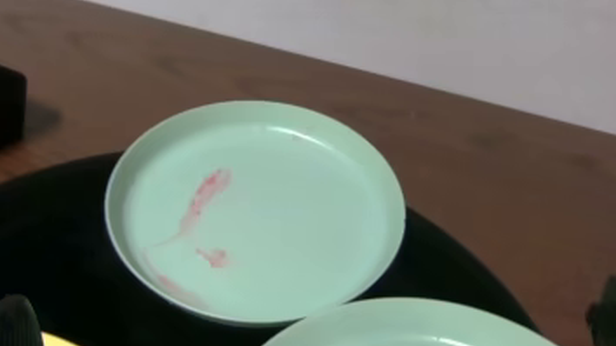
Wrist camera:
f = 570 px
Question: Would you say the point at [562, 103] is behind the point at [127, 305], depth-wise, from the camera's view?
Answer: yep

Question: What is the distance between the point at [326, 61] and the point at [267, 167], measured point to point? Answer in a sentence.
Answer: The point at [326, 61] and the point at [267, 167] are 25.4 cm apart.

Question: Now determine: the point at [267, 167] or the point at [366, 13], which is farther from the camera? Answer in a sentence.
Answer: In this photo, of the point at [267, 167] and the point at [366, 13], the more distant one is the point at [366, 13].

